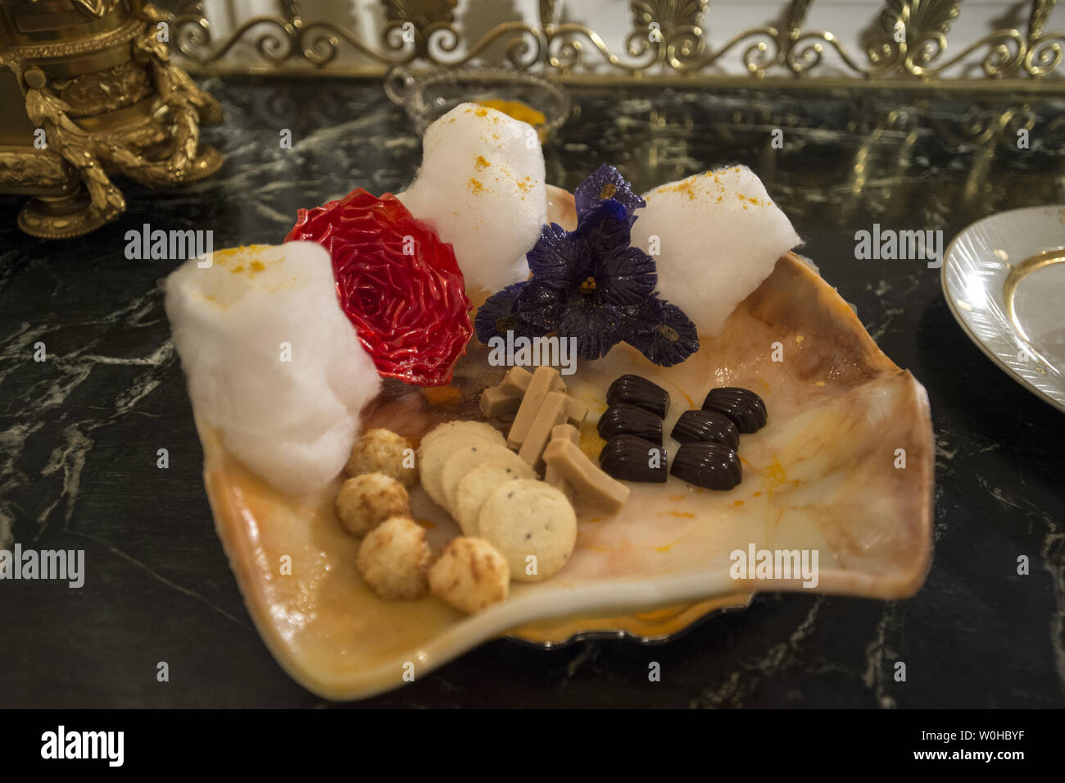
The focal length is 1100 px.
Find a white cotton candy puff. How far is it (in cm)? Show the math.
Location: (273, 359)
Edges: (226, 250), (326, 483)
Span in the image = √((326 - 226)² + (483 - 250)²) = 254 px
True span ≈ 11.7 cm
Distance from the camera = focal length × true span / span in the image = 1100 × 11.7 / 254 = 50.7 cm
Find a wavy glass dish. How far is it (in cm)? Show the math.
Location: (650, 536)
Edges: (245, 600), (926, 424)
Span in the image = √((926 - 245)² + (600 - 424)²) = 703 px
True span ≈ 32.8 cm
Distance from the camera = focal length × true span / span in the image = 1100 × 32.8 / 703 = 51.3 cm
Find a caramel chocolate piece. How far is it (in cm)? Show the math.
Location: (531, 404)
Edges: (511, 448), (547, 367)
Span in the image = √((547 - 511)² + (448 - 367)²) = 89 px
True span ≈ 4.6 cm
Distance from the camera = focal length × true span / span in the image = 1100 × 4.6 / 89 = 56.9 cm
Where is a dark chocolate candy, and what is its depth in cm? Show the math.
Location: (707, 465)
Edges: (673, 459), (742, 471)
Span in the image = √((742 - 673)² + (471 - 459)²) = 70 px
True span ≈ 3.5 cm
Distance from the camera = focal length × true span / span in the image = 1100 × 3.5 / 70 = 55.0 cm
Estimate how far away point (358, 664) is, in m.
0.47
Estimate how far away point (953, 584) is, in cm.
57.5
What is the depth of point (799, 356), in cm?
61.0
